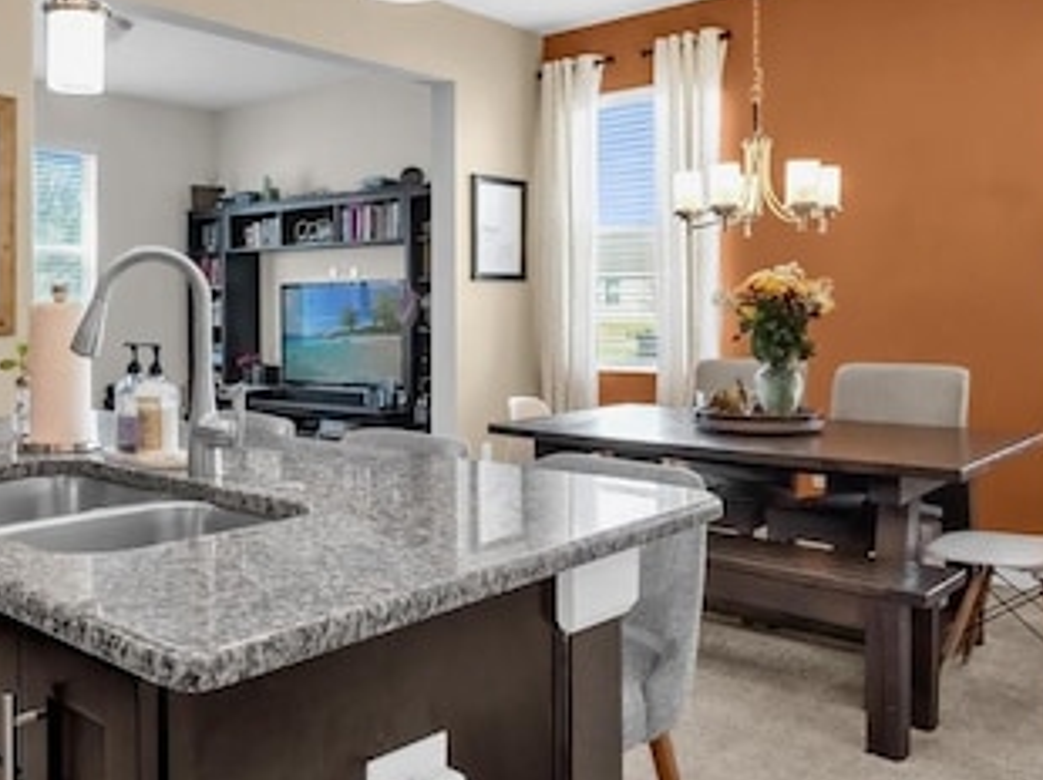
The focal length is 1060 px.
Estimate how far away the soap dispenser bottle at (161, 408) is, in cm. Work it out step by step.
Edges: (158, 348), (158, 457)
True size ≈ 19.5 cm
Size in the image = 457 - 348 = 109 px
Depth = focal length · true size / size in the image = 1060 · 19.5 / 109 = 189.6 cm
